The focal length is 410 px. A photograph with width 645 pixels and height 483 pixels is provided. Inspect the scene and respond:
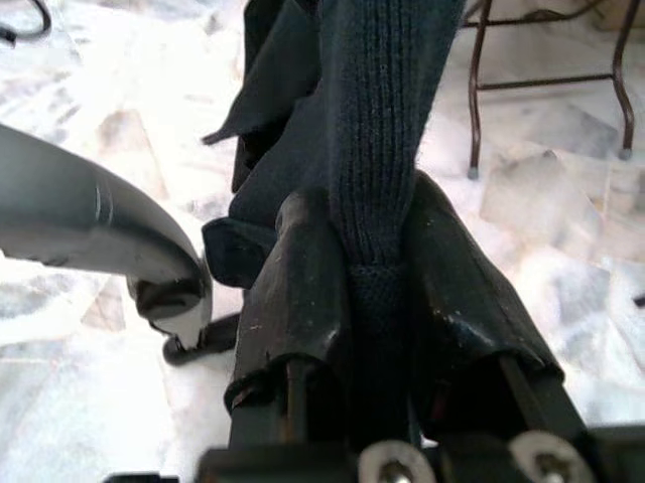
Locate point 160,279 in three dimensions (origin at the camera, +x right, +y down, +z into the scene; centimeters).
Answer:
(-17.8, 4.8, 44.2)

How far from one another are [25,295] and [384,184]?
40.70 inches

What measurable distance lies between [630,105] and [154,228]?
1.222m

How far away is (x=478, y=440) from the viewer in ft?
0.213

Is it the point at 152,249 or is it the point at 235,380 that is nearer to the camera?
the point at 235,380

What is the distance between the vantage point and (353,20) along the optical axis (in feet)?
0.195

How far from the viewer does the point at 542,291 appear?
84.9 cm

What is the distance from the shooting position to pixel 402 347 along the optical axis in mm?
67

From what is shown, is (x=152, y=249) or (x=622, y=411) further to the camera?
(x=622, y=411)

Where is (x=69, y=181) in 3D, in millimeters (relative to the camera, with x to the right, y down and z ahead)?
(-192, -41, 304)

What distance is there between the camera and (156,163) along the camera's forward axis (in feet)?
3.297

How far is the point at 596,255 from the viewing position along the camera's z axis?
0.883m

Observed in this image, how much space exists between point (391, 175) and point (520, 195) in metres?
1.007

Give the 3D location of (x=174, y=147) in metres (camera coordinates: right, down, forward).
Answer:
(-0.378, -0.224, 1.028)

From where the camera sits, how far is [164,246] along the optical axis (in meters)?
0.405

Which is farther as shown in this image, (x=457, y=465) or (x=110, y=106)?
(x=110, y=106)

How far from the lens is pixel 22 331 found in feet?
2.695

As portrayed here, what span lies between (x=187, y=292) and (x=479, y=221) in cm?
69.7

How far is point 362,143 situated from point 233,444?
0.054 m

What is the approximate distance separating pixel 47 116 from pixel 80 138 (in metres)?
0.132

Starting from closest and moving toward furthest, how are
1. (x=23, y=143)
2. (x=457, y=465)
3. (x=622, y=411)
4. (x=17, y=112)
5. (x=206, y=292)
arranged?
(x=457, y=465) → (x=23, y=143) → (x=206, y=292) → (x=622, y=411) → (x=17, y=112)

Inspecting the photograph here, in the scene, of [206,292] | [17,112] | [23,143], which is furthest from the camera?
[17,112]

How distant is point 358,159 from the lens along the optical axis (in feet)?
0.206
